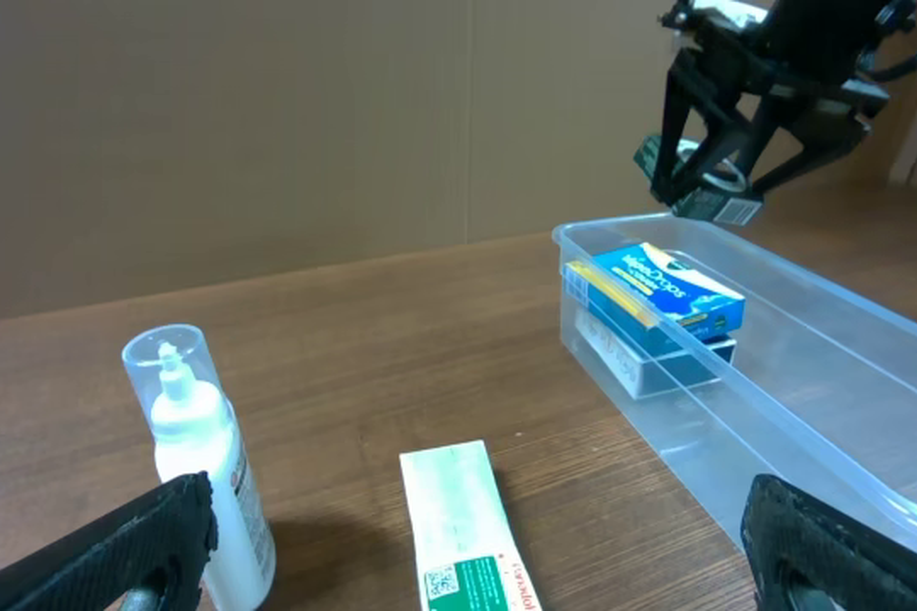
Query: How distant is the bottle at <165, 355> from the gripper fingertips? I need it in millimetres.
Result: Distance from the fingertips to the bottle at <165, 355>: 164 mm.
